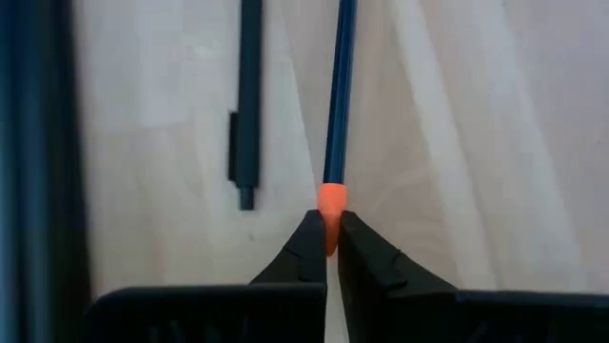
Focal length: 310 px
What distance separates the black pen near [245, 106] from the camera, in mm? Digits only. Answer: 130
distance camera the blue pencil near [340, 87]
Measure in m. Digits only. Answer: 0.123
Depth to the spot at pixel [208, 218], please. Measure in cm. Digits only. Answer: 12.8
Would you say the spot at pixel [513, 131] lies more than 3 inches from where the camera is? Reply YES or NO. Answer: YES
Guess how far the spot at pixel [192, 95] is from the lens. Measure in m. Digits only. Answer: 0.137
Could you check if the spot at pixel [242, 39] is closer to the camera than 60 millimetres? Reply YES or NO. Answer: NO
